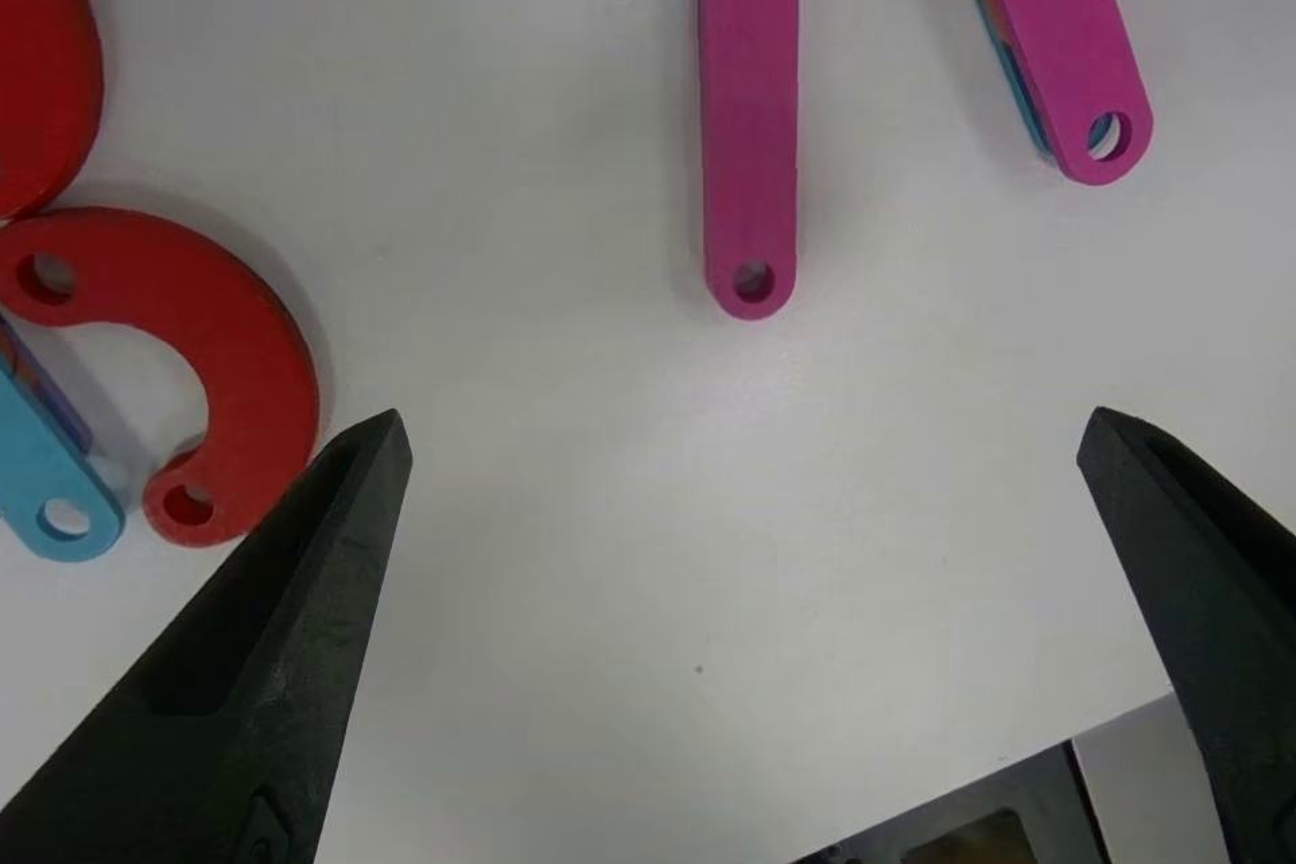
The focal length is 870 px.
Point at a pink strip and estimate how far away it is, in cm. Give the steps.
Pixel: (736, 213)
Edge pixels: (702, 157), (795, 157)
Size in pixels = 795 - 702 = 93 px
Actual size: about 1.8 cm
Distance = focal length * actual size / size in pixels = 870 * 1.8 / 93 = 16.8 cm
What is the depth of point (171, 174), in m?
0.162
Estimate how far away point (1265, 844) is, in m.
0.084
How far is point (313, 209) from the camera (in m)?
0.168
